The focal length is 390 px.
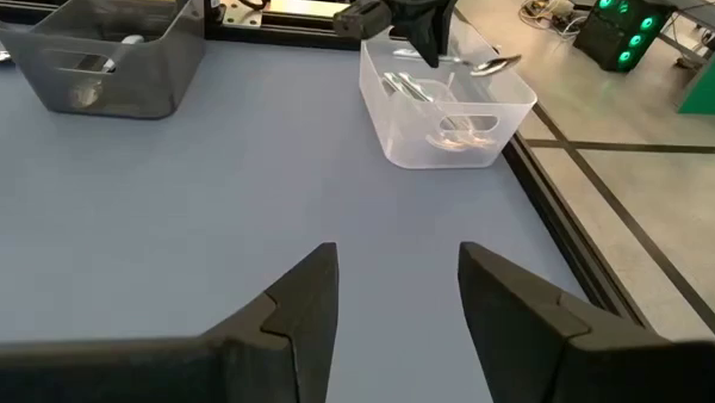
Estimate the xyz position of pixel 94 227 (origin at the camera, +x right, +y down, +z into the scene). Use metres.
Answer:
(-0.199, 0.019, 0.293)

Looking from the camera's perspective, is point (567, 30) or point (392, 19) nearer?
point (392, 19)

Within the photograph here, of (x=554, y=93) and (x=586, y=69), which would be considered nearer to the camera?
(x=554, y=93)

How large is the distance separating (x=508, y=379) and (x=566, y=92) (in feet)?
9.23

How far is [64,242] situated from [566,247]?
1.309 ft

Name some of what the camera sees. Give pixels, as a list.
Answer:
- clear bin [447,100]

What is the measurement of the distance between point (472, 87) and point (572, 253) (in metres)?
0.25

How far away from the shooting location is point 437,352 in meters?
0.26

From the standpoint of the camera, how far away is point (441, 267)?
1.028ft

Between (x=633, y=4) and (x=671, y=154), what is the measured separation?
1152mm

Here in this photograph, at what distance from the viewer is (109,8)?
0.46m

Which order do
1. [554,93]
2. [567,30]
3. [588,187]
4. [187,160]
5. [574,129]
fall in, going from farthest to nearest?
1. [567,30]
2. [554,93]
3. [574,129]
4. [588,187]
5. [187,160]

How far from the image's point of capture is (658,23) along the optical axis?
2.58 meters

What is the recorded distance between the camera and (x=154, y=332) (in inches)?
9.69

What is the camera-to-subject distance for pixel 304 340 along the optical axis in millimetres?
67

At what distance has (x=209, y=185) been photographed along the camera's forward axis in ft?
1.11

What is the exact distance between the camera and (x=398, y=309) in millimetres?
282

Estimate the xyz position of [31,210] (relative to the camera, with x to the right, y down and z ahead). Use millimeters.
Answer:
(-250, 7, 296)
